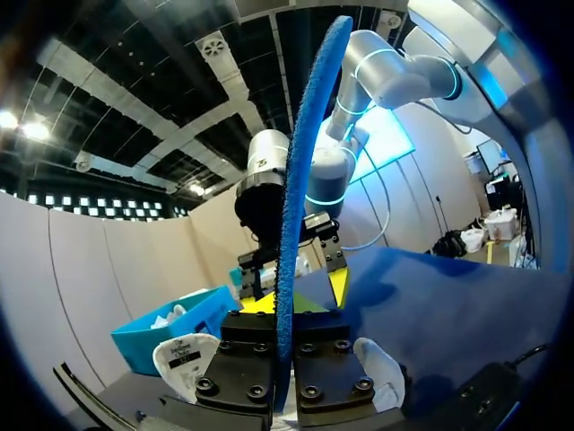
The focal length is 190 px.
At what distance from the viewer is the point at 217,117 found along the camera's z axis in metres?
4.208

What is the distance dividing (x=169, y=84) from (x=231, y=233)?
3.480 metres

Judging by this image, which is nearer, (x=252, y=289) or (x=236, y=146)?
(x=252, y=289)

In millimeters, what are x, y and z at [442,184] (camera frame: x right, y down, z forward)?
(1993, -449, 1758)

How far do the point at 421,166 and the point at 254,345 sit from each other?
2562mm

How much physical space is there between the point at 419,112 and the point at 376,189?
1387 mm

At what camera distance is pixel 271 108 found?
474.6 cm

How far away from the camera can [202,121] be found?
4103 millimetres

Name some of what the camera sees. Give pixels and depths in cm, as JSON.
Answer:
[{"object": "insole", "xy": [294, 215], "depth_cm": 6.2}]

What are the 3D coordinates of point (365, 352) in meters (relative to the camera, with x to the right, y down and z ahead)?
(0.061, 0.101, 0.109)

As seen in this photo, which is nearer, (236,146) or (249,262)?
(249,262)

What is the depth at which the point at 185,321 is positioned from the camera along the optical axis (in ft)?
1.121

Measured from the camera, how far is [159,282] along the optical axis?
181.0 centimetres

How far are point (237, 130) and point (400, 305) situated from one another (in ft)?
19.060

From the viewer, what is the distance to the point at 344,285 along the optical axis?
0.170 meters

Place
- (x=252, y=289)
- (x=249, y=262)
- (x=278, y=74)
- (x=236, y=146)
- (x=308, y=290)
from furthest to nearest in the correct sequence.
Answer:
1. (x=236, y=146)
2. (x=278, y=74)
3. (x=308, y=290)
4. (x=249, y=262)
5. (x=252, y=289)

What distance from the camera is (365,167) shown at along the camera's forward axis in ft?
4.879

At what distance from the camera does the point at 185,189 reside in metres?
6.180
